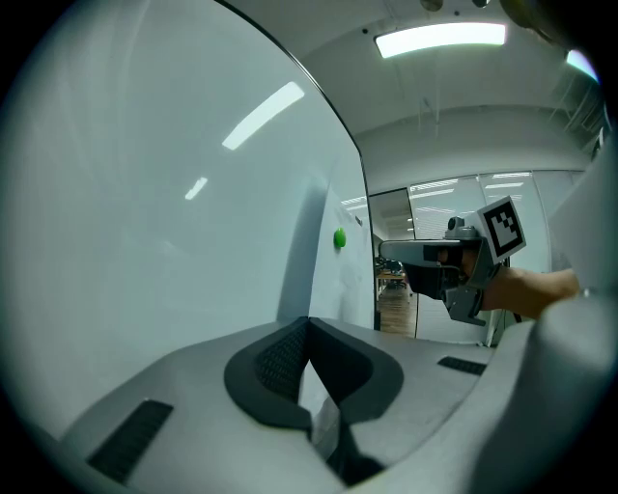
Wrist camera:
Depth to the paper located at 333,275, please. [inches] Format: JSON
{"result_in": 8}
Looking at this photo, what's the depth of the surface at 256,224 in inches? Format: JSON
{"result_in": 4}
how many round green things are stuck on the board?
there's just one.
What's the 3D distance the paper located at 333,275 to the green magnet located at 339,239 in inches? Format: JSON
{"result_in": 2}
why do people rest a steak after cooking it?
resting helps the meat hold on to more of its juices when you cut it.
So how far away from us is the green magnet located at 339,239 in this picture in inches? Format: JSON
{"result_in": 8}
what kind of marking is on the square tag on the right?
it has a blocky black and white pattern, like a fiducial marker.
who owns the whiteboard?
can't tell from the photo
